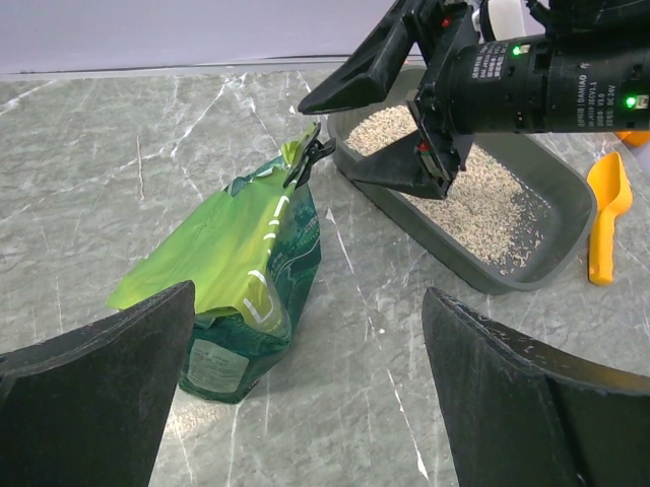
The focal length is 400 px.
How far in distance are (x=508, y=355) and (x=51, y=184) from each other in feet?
1.759

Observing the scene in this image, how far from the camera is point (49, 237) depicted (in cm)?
43.3

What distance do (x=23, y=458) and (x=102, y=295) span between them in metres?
0.391

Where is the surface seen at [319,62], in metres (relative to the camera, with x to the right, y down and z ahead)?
(-0.007, -0.316, 0.680)

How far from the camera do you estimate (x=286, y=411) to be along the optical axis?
393 mm

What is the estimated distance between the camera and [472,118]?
0.817 ft

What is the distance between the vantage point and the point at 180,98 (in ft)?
1.877

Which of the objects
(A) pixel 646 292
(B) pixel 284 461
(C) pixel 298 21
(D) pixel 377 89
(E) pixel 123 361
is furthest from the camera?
(C) pixel 298 21

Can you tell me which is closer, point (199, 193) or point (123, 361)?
point (123, 361)

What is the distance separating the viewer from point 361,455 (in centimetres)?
38.6

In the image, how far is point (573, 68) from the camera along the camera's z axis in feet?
0.672

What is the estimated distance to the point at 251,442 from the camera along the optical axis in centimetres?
37.3

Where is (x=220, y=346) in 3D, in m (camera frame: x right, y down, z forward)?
(-0.080, 0.078, 0.309)

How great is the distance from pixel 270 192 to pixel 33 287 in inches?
11.60

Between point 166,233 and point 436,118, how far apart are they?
1.106 ft

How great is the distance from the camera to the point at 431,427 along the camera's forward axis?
41.0 cm

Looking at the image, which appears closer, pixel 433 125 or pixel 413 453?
pixel 433 125

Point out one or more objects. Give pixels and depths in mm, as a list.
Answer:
- green bag (245, 275): 242 mm
